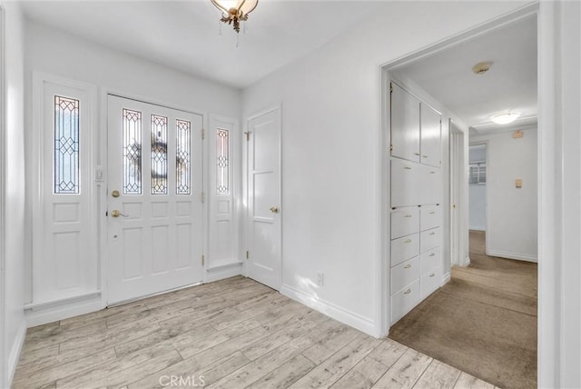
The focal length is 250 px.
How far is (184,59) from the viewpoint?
286 centimetres

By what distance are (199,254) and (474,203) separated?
9.18 metres

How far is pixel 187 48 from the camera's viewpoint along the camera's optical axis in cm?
265

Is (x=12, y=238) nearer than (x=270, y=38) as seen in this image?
Yes

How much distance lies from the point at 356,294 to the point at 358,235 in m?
0.51

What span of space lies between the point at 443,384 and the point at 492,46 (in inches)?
102

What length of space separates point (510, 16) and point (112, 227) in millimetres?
3632

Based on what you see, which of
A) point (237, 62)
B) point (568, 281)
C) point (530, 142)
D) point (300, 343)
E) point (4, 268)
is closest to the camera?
point (568, 281)

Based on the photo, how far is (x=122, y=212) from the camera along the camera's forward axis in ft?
8.91

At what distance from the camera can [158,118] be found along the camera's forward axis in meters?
2.97

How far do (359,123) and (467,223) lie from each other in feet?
11.1

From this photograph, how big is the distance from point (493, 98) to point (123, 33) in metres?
4.26

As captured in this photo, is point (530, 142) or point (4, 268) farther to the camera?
point (530, 142)

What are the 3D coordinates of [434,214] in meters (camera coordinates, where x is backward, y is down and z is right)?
(-3.12, 0.25, 1.76)

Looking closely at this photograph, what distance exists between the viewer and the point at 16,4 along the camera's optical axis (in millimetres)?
1877

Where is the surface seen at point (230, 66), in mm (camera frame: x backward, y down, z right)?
(-3014, -1511, -715)

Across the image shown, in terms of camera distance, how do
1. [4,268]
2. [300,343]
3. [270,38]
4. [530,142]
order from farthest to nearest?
[530,142] → [270,38] → [300,343] → [4,268]

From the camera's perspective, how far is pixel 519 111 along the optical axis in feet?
12.5

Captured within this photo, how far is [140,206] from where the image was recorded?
9.32 ft

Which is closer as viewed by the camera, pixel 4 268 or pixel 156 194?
pixel 4 268

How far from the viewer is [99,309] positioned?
254cm

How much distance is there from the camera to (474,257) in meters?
4.88

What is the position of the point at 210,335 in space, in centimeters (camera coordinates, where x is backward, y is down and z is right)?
(-211, 117, -67)
